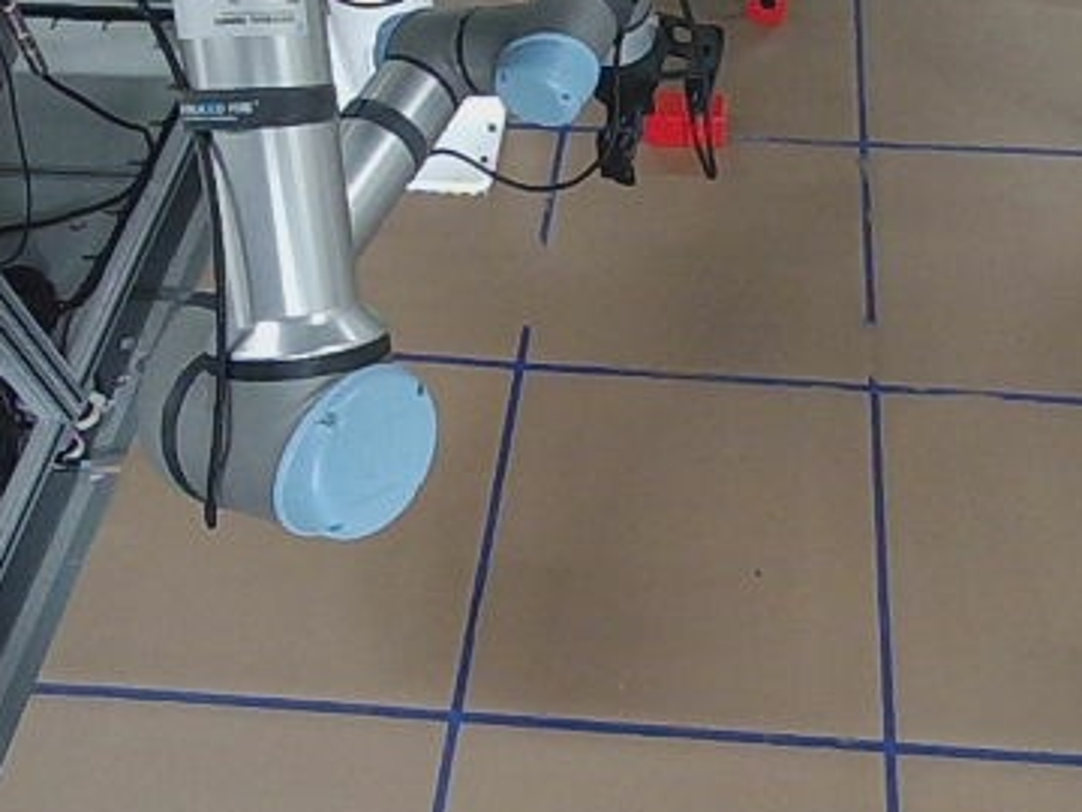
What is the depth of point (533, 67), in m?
0.873
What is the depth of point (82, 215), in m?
2.403
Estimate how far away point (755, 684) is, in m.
1.043
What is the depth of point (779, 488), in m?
1.164
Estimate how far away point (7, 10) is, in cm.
185.0
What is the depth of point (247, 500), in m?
0.718
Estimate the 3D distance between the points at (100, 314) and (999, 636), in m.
1.874
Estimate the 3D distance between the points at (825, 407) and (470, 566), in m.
0.420
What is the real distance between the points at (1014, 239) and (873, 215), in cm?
17.5
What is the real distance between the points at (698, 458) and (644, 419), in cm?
7.8
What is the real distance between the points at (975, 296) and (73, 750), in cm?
105.5
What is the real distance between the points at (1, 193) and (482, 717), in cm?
205.8
